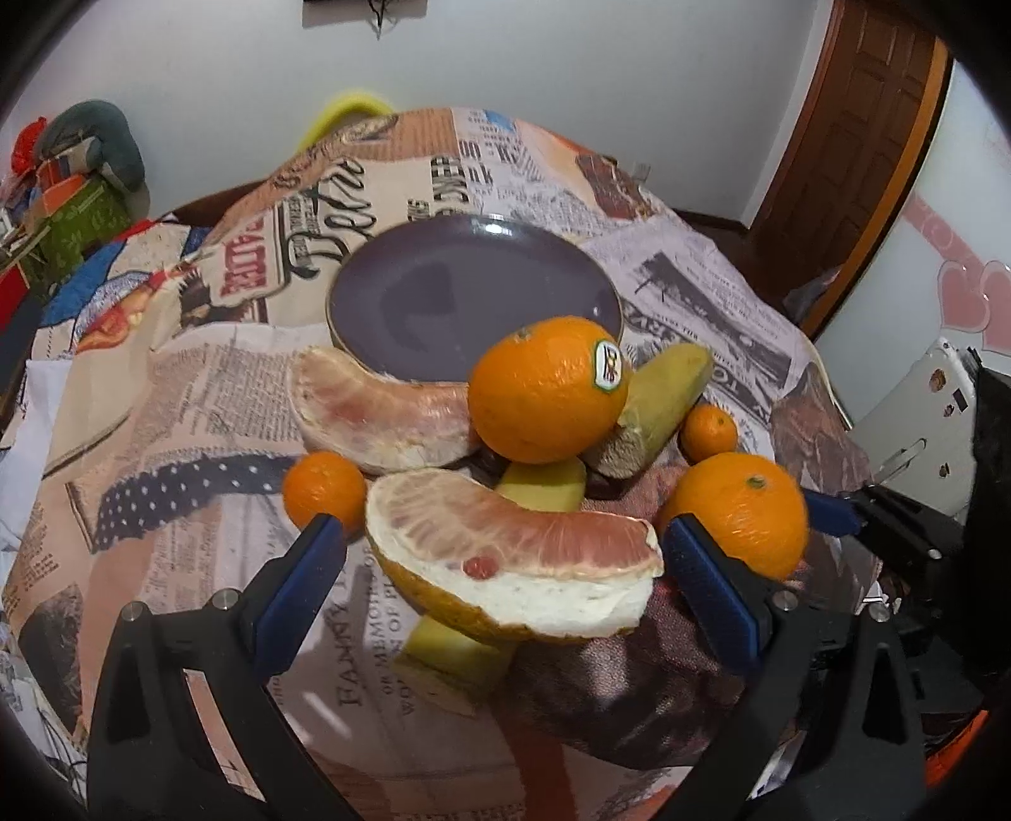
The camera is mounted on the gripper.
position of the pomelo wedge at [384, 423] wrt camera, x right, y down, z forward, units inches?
(-2.2, 0.3, 6.6)
